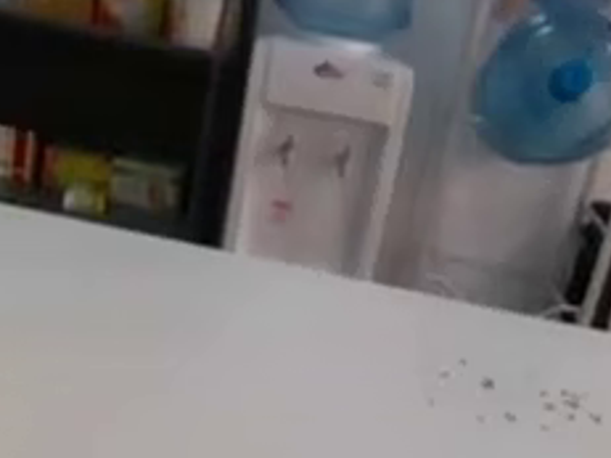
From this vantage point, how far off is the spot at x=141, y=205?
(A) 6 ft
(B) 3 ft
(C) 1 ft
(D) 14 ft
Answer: (A) 6 ft
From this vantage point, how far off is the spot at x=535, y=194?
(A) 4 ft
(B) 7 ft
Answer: (B) 7 ft
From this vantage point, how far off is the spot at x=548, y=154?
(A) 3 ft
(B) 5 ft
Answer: (B) 5 ft
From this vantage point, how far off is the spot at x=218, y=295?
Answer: 2 ft
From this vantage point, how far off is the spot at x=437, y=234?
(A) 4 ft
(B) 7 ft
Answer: (B) 7 ft
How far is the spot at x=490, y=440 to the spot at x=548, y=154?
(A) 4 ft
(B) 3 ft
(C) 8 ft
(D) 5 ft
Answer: (A) 4 ft
